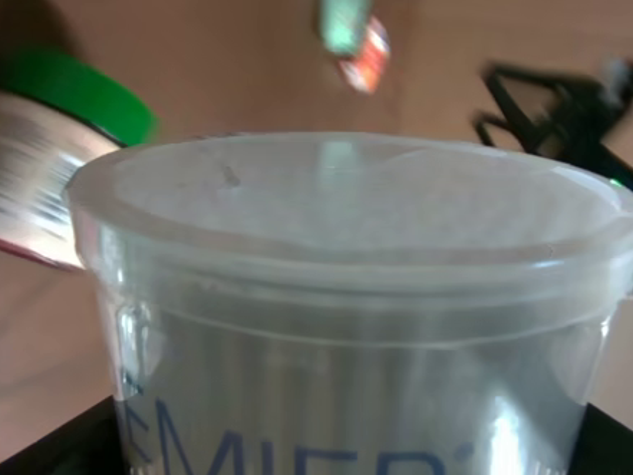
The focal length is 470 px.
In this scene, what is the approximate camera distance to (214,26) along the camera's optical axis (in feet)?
1.13

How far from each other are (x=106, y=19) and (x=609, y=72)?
1.254 feet

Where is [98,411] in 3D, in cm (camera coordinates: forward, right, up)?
(7.9, -3.6, -2.9)

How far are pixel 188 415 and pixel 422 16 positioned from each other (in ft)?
2.90

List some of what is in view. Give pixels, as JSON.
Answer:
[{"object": "tub", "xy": [349, 312]}]

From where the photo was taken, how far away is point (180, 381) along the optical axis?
0.06m

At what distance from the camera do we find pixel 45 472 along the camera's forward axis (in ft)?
0.20

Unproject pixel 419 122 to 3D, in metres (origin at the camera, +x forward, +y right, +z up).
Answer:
(0.890, 0.200, 0.221)

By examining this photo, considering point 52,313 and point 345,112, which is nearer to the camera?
point 52,313

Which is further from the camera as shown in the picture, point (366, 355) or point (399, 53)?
point (399, 53)

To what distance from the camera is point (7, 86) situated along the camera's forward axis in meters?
0.21

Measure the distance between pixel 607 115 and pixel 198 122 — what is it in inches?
12.11

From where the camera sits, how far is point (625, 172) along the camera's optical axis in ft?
1.12

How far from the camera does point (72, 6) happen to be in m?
0.24

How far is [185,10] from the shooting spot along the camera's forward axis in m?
0.32

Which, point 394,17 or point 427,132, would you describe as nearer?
point 394,17

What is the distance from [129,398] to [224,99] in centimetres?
34.0

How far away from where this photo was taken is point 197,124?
1.171ft
